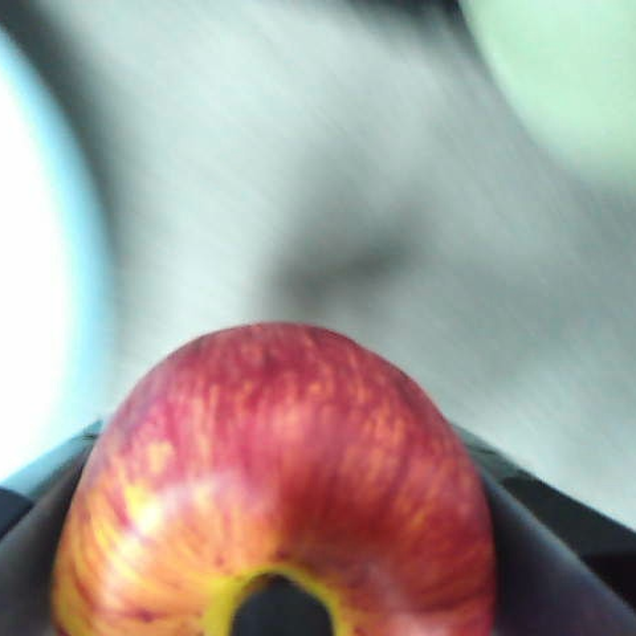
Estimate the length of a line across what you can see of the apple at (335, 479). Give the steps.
Real size ≈ 5.0 cm
Edge pixels: (81, 479), (480, 479)
Size in the image = 480 − 81 = 399 px
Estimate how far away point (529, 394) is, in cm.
17.2
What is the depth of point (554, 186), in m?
0.164
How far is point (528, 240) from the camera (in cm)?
16.7
